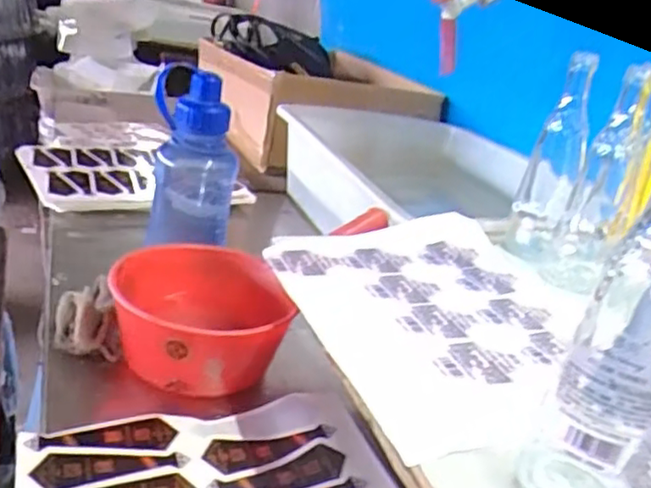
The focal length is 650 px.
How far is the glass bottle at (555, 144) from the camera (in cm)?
67.1
